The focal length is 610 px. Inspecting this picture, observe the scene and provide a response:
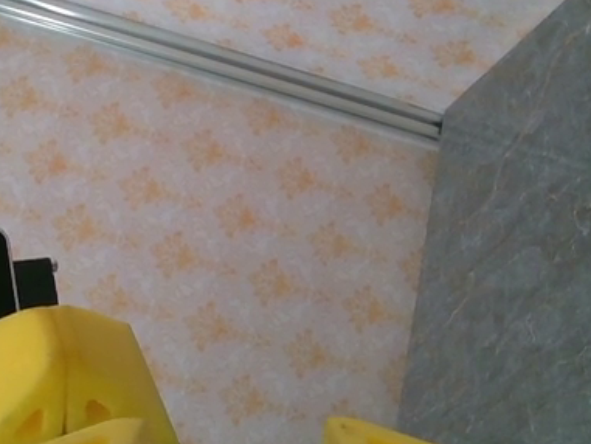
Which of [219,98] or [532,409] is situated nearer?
[532,409]

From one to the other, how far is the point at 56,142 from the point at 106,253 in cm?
15.7

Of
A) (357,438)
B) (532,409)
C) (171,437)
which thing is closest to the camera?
(357,438)

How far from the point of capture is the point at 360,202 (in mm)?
805

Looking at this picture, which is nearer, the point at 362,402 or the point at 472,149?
the point at 472,149

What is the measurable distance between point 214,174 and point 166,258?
4.91 inches

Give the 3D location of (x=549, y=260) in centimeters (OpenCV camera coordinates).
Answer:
(19.1, 2.9, 47.8)

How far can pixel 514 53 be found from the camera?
25.03 inches

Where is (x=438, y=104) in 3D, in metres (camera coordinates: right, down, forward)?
(0.183, -0.152, 0.807)

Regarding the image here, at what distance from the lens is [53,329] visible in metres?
0.105

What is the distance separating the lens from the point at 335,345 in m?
0.751

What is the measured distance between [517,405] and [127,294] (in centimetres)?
43.9

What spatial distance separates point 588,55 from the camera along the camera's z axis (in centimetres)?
50.5

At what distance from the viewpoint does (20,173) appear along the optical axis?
0.713m

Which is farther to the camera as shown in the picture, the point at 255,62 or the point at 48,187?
the point at 255,62

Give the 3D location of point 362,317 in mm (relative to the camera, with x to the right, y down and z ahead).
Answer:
(81, 118, 767)

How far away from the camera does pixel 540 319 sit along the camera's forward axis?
468 mm

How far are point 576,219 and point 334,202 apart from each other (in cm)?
37.1

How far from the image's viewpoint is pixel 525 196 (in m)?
0.538

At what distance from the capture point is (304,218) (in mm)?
783

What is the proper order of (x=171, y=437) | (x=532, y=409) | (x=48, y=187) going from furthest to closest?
(x=48, y=187)
(x=532, y=409)
(x=171, y=437)

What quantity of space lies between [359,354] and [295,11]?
413 mm

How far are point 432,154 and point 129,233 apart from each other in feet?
1.374
